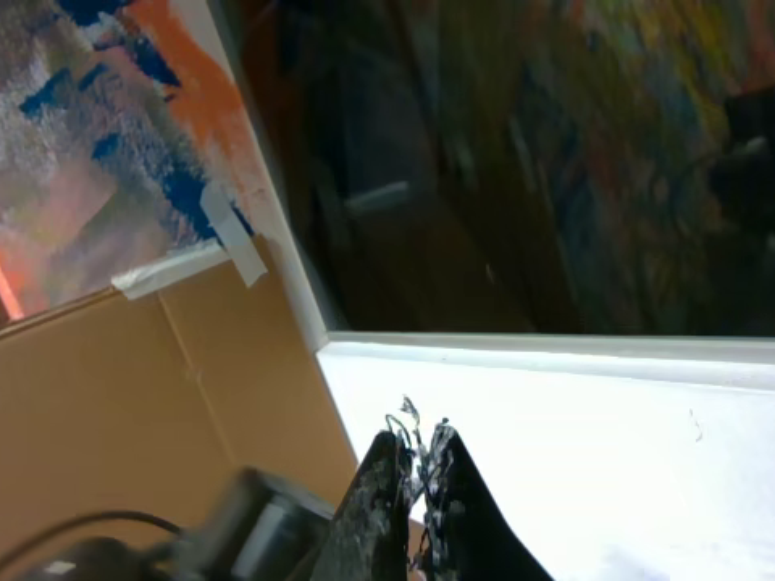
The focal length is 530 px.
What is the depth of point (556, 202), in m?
1.571
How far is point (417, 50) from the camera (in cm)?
126.8
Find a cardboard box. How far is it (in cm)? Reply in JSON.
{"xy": [141, 394], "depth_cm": 83.9}
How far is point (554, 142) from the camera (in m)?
1.577
